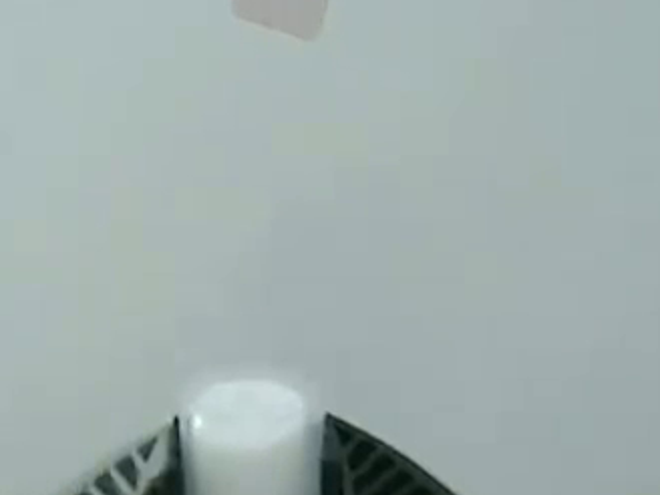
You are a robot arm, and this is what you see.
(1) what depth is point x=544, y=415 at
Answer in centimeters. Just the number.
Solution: 74.7
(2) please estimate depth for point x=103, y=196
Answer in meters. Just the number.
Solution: 0.546
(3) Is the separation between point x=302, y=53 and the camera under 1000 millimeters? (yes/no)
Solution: yes
